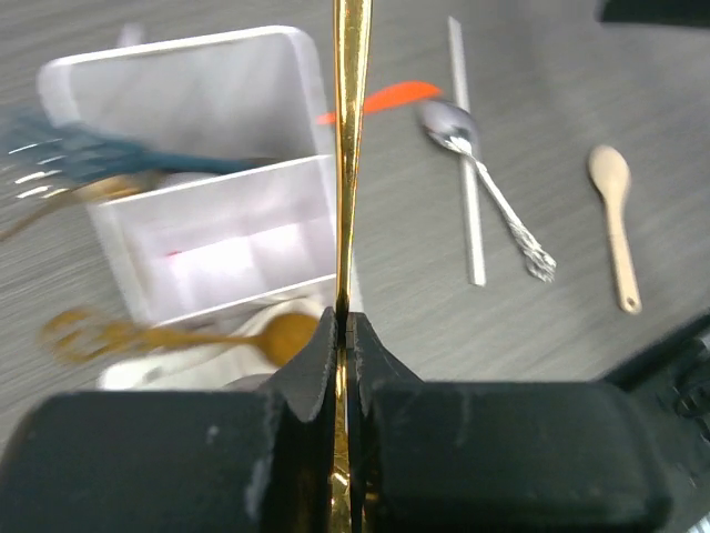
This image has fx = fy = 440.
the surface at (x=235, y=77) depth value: 7.5 in
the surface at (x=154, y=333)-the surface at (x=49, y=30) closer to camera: the surface at (x=154, y=333)
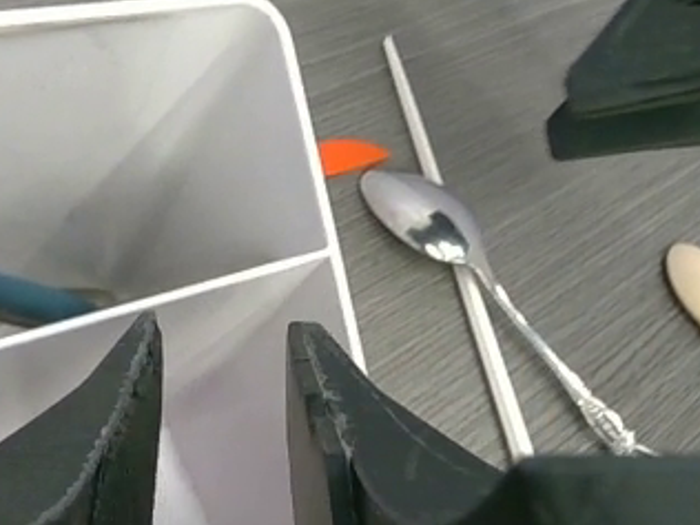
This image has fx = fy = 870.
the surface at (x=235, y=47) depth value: 6.8 in
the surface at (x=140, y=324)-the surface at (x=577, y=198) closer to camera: the surface at (x=140, y=324)
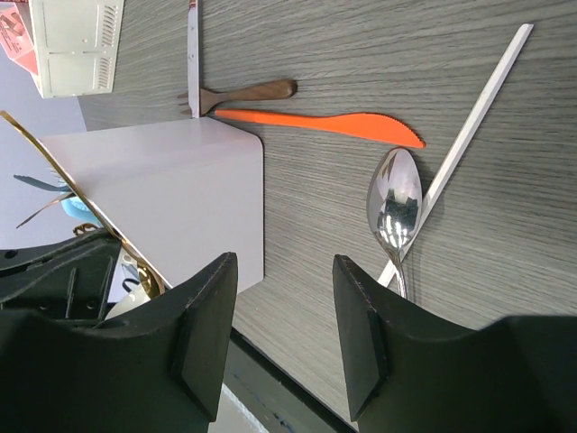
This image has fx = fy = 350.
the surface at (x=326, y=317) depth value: 11.0 in
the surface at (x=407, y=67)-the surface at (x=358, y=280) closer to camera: the surface at (x=358, y=280)
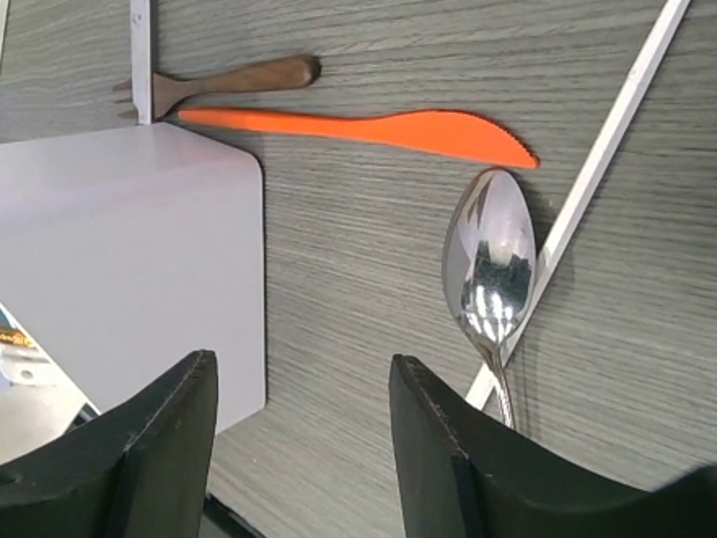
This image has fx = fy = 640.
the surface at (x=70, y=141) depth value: 11.2 in
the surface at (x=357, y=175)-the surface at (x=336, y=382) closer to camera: the surface at (x=357, y=175)
